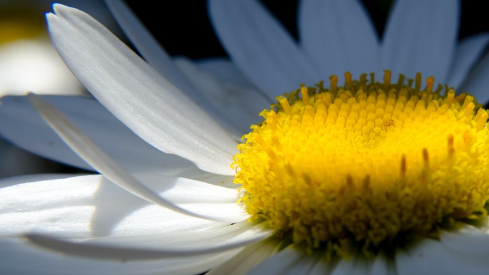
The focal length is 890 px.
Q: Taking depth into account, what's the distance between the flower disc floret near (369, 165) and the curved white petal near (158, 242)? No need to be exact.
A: 16mm
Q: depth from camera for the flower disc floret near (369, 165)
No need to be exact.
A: 63mm
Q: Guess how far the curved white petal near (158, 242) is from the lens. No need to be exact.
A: 60mm
